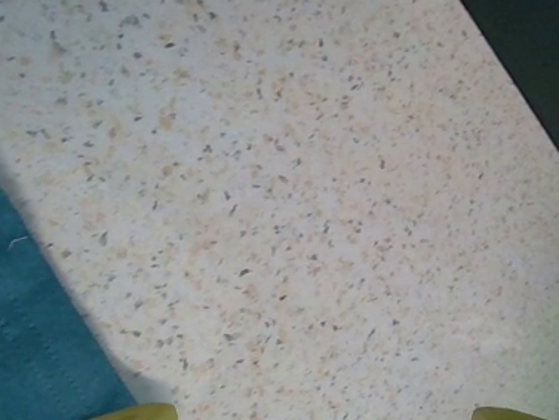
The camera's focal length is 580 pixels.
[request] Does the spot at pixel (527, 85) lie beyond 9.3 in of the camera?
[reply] yes
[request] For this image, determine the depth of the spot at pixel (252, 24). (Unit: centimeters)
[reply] approx. 21.8 cm
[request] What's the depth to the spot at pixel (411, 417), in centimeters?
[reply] approx. 30.6 cm
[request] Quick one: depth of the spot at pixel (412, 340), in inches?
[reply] approx. 11.8 in
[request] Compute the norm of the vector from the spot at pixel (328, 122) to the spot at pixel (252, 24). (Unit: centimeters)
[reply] approx. 5.3 cm
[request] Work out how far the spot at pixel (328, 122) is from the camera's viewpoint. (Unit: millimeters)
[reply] approx. 247 mm
